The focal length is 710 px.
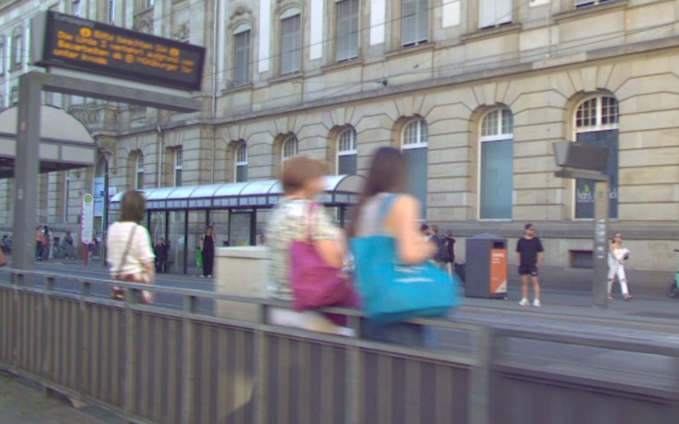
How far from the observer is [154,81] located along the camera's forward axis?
7.41 m

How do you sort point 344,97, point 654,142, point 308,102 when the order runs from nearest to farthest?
point 654,142 < point 344,97 < point 308,102

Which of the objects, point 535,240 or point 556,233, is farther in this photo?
point 556,233

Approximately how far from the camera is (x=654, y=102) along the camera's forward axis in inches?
684

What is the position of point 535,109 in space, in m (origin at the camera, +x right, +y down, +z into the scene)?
(5.72, -2.91, 20.06)

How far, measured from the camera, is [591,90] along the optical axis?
61.6 feet

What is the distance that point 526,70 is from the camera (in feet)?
65.7

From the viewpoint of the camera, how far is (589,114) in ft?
63.5

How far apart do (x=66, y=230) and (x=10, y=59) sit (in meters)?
17.3

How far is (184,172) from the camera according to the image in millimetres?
32979

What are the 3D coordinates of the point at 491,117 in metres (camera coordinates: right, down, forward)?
(4.81, -2.89, 21.77)

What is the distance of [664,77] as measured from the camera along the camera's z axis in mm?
17244

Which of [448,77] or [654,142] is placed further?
[448,77]

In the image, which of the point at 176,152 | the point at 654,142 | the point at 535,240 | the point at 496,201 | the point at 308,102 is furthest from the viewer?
the point at 176,152

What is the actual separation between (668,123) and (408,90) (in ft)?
29.1

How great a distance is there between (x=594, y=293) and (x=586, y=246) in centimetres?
124

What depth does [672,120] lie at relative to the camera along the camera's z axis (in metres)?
17.0

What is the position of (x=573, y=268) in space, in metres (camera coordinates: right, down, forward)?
(6.40, 1.52, 18.72)

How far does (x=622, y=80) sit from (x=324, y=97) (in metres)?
12.0

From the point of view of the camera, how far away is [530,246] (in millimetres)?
14380

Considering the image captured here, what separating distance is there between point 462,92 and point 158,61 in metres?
15.9

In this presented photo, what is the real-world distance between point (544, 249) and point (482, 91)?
8320 mm

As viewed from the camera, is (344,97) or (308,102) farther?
(308,102)
